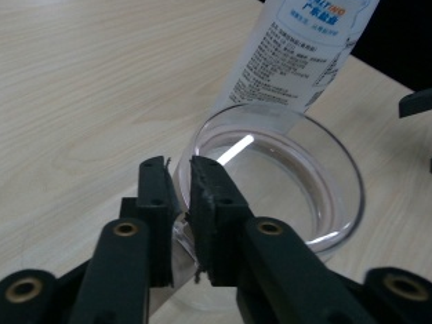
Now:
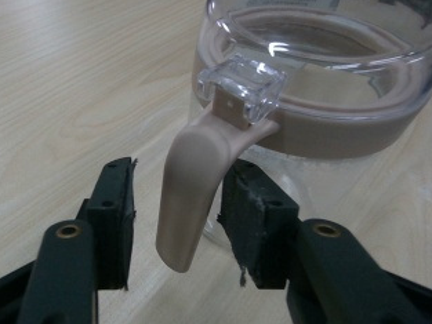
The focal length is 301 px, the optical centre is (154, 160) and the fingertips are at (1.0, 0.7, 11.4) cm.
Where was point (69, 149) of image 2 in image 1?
[59, 182]
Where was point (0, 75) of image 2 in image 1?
[5, 85]
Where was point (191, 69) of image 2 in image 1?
[182, 114]
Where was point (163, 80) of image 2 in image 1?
[155, 122]
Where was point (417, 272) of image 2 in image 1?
out of view
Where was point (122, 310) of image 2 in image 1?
out of view
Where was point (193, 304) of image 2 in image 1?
out of view
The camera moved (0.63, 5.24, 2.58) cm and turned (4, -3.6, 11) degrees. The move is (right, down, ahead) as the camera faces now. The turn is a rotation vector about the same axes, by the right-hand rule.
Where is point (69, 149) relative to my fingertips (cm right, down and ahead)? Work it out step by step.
In image 1: (59, 182)
Lens distortion: small
Corrected for the turn = (59, 182) rotated by (-4, 3.6, -11) degrees = (86, 218)
Shift in y = 218 − 149 = 69 px
Pixels from centre = 218 − 160 = 58 px
Depth = (focal length × move down − pixels from centre × move ahead) ÷ shift = (301 × 5.24 − 58 × 2.58) ÷ 69 = (1577.24 − 149.64) ÷ 69 = 1427.6 ÷ 69 = 20.7 cm
Right of the camera = (x − centre x) × depth ÷ focal length = (69 − 154) × 20.7 ÷ 301 = -5.8 cm
Down from the camera = (y − centre y) × depth ÷ focal length = (149 − 160) × 20.7 ÷ 301 = -0.8 cm
Offset = (right, down, depth) − fingertips = (-5.8, -0.8, 20.7) − (1.0, 0.7, 11.4) = (-6.8, -1.5, 9.3) cm
Between the fingers? no
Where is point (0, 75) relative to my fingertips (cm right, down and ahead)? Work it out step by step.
In image 1: (5, 85)
Lens distortion: small
Corrected for the turn = (5, 85) rotated by (-4, 3.6, -11) degrees = (20, 135)
Shift in y = 135 − 75 = 60 px
Pixels from centre = 135 − 160 = -25 px
Depth = (focal length × move down − pixels from centre × move ahead) ÷ shift = (301 × 5.24 − (-25) × 2.58) ÷ 60 = (1577.24 − (-64.5)) ÷ 60 = 1641.74 ÷ 60 = 27.4 cm
Right of the camera ≈ -14.2 cm
Down from the camera ≈ -7.8 cm
Offset = (right, down, depth) − fingertips = (-14.2, -7.8, 27.4) − (1.0, 0.7, 11.4) = (-15.2, -8.5, 16.0) cm
Between the fingers? no
